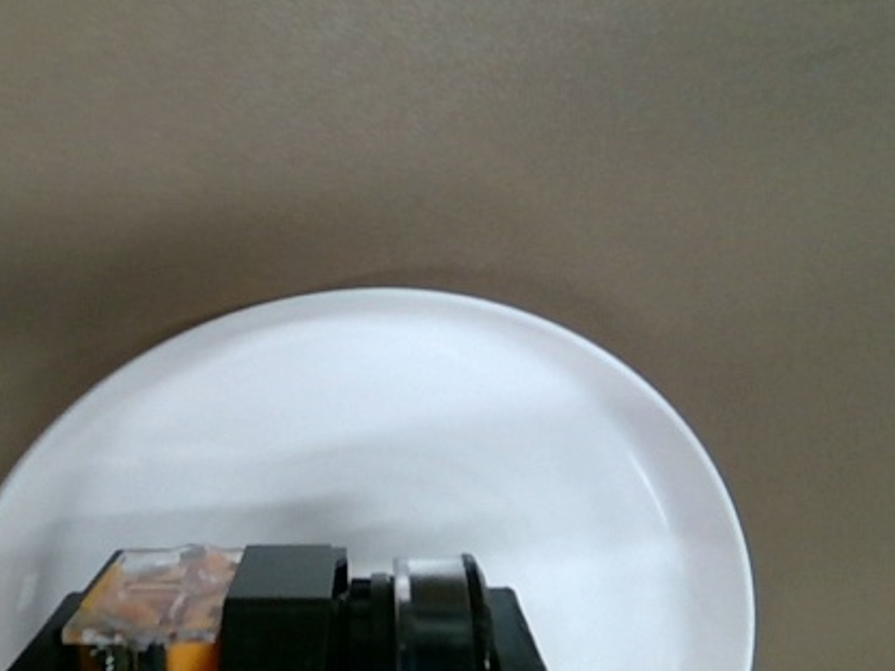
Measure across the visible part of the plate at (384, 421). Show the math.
True span ≈ 16.5 cm
Opposite edges: (8, 476), (738, 528)
Span in pixels = √((738 − 8)² + (528 − 476)²) = 732 px
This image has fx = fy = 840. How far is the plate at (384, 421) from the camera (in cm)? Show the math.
Distance from the camera = focal length × true span / span in pixels = 840 × 16.5 / 732 = 18.9 cm
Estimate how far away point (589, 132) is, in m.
0.190
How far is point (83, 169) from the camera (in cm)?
17.9
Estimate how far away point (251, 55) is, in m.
0.178
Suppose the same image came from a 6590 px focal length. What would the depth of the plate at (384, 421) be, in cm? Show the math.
Distance from the camera = focal length × true span / span in pixels = 6590 × 16.5 / 732 = 148.5 cm
